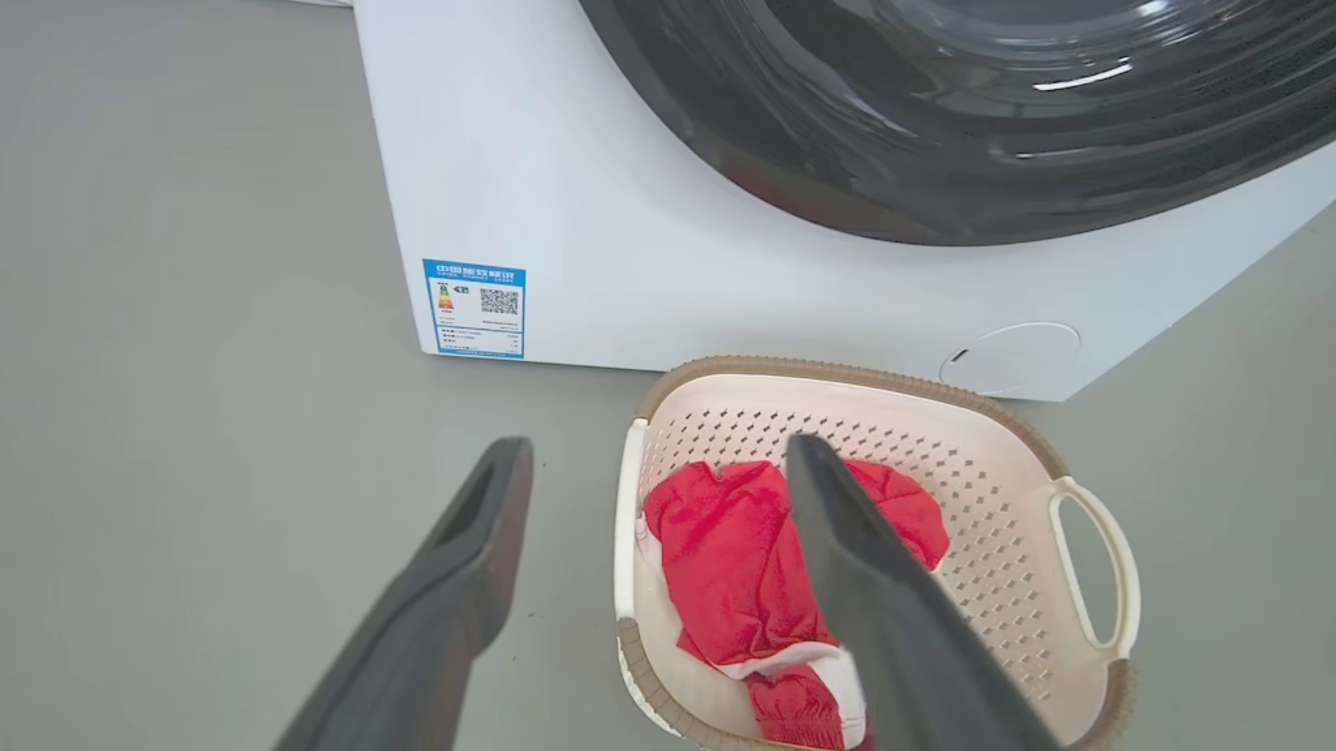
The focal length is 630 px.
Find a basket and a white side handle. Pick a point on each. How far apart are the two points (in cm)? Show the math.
Basket: at (726, 407), depth ~ 44.9 cm
White side handle: at (1068, 492), depth ~ 41.1 cm
Difference across the image ~ 22.8 cm
Depth difference = 44.9 - 41.1 = 3.8 cm
Straight-line distance = sqrt(difference across the image**2 + depth difference**2) = sqrt(22.8**2 + 3.8**2) = 23.1 cm
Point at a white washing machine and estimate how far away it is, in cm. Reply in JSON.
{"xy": [911, 142], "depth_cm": 33.5}
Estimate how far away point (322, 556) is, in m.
0.446
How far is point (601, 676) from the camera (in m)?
0.436
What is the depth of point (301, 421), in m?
0.497
